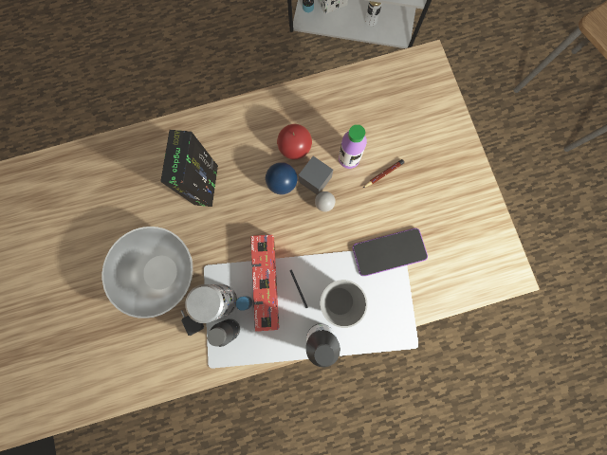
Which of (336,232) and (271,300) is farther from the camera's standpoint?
(336,232)

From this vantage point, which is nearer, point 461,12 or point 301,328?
point 301,328

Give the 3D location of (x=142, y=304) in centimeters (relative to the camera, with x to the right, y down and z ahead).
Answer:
(-32.1, 15.4, 69.2)

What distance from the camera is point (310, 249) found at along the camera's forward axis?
72.9 cm

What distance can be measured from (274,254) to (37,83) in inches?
74.88

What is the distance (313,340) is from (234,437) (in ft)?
4.05

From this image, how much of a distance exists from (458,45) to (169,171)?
1807 mm

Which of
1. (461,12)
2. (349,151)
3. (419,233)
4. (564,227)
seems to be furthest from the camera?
(461,12)

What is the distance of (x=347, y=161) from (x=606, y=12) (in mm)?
1373

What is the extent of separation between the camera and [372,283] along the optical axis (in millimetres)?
712

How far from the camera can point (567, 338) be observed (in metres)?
1.55

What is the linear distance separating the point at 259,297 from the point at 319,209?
0.704 feet

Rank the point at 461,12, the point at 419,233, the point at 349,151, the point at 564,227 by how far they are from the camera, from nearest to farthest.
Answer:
the point at 349,151 → the point at 419,233 → the point at 564,227 → the point at 461,12

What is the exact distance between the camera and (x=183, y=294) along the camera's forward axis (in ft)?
2.15

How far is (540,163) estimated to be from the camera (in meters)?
1.68

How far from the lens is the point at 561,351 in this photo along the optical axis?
154.1 centimetres

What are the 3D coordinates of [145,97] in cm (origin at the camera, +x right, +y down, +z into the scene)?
(-81.3, -67.2, 178.4)

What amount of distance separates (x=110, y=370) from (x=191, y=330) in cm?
18.4

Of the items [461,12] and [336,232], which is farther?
[461,12]

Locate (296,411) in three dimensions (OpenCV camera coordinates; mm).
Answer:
(-31, 811, 1521)

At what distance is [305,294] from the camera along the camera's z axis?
27.98 inches

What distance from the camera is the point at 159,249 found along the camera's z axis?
2.389ft

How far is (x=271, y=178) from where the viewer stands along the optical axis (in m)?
0.69
